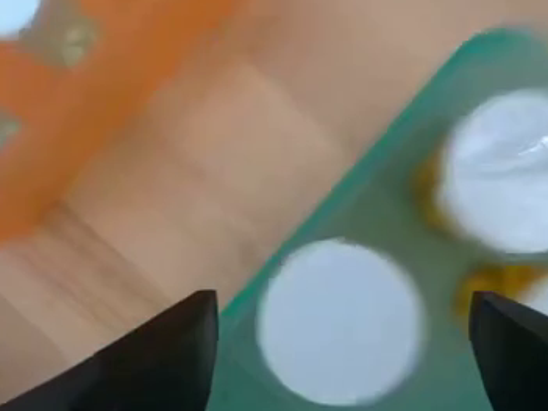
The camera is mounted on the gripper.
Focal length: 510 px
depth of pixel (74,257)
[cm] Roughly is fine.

Its depth is about 21 centimeters.

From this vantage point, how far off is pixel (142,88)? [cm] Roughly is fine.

21 centimeters from the camera.

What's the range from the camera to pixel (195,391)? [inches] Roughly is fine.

Close to 3 inches.

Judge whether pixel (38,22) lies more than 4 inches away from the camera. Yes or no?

yes

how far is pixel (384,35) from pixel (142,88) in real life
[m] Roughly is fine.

The distance is about 0.10 meters.

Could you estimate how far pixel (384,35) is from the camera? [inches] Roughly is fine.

Roughly 8 inches from the viewpoint.

